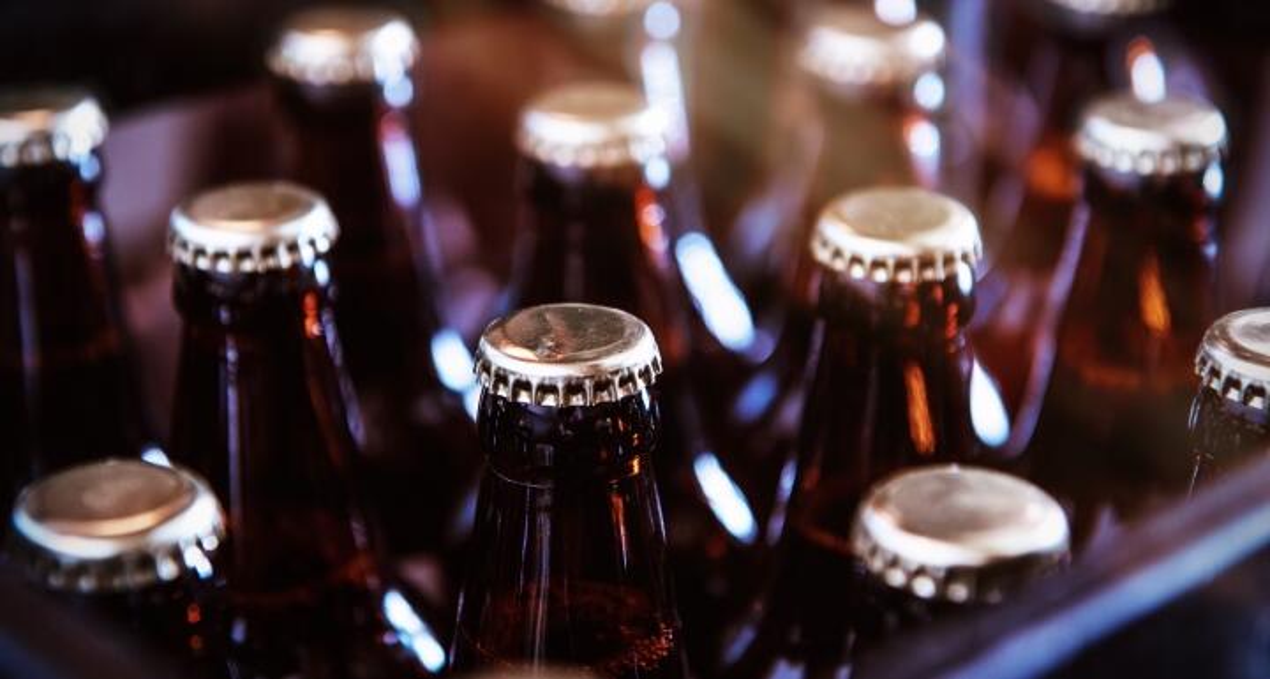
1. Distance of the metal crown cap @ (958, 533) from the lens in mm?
approximately 335 millimetres
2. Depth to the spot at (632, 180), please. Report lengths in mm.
approximately 452 millimetres
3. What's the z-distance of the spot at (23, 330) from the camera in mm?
approximately 454 millimetres
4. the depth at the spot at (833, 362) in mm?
approximately 408 millimetres
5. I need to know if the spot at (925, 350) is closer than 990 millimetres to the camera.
yes
